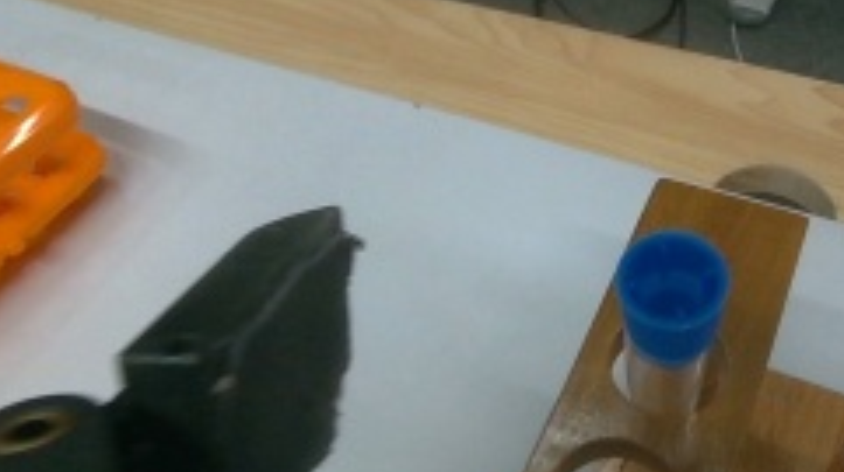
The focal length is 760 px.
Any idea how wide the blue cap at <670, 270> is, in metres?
0.015
